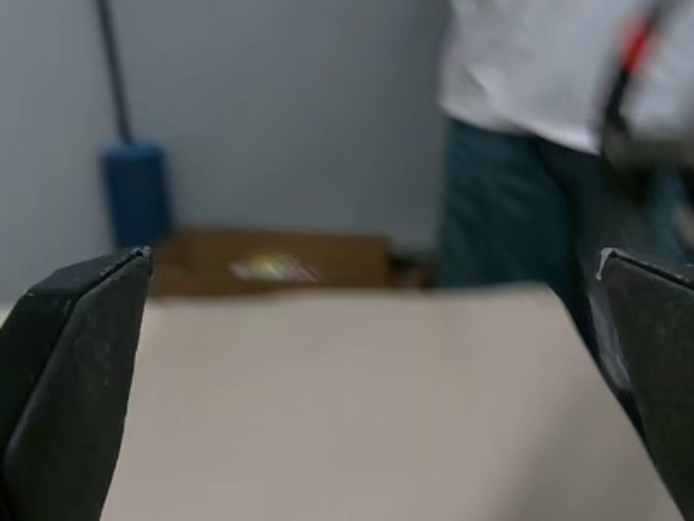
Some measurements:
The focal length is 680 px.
Identify whichever of the point at [454, 164] and the point at [124, 274] lies farther from the camera.
=> the point at [454, 164]
how far away is the point at [691, 482] from the camera in this shot
[m]
=> approx. 0.084 m
What depth does the camera see the point at [26, 384] at in m?
=> approx. 0.064 m
How far apart are the point at [687, 324] and the point at [691, 482] in real space, point to point in m?
=> approx. 0.019 m
how far apart the point at [552, 136] and the point at [26, 384]
[m]
=> approx. 0.832 m
Please determine how far apart the point at [124, 274] and the point at [454, 164] are. [m]
=> approx. 0.851 m
In this picture, how far from the camera is the point at [505, 104] in m?
=> approx. 0.841 m
